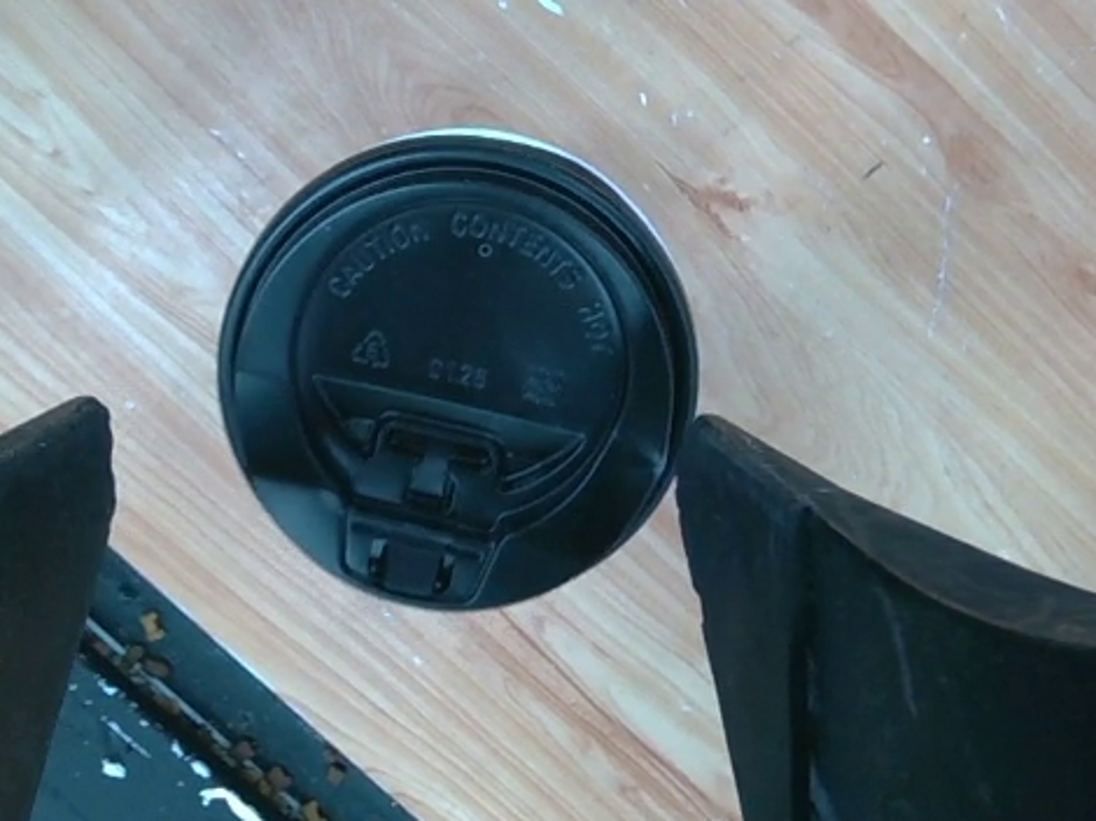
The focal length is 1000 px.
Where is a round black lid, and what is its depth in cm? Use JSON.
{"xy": [460, 353], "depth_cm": 17.8}
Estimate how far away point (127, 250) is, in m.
0.301
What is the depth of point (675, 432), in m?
0.179
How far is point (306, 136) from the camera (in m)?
0.296
